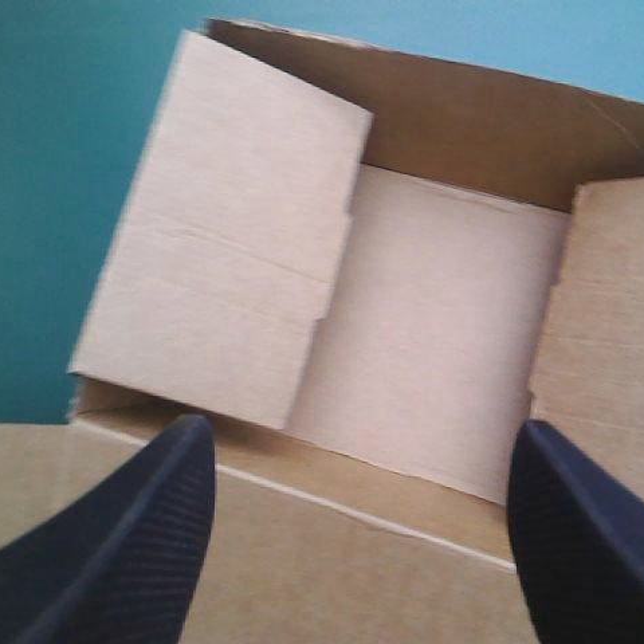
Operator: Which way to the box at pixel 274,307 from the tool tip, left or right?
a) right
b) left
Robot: b)
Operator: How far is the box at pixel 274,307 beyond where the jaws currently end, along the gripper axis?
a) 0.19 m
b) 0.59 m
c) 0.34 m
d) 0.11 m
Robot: a)
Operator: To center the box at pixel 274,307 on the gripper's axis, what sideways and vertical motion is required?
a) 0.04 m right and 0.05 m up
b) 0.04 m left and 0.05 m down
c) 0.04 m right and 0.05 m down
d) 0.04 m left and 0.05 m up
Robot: b)
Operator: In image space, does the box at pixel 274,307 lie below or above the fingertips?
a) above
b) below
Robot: a)
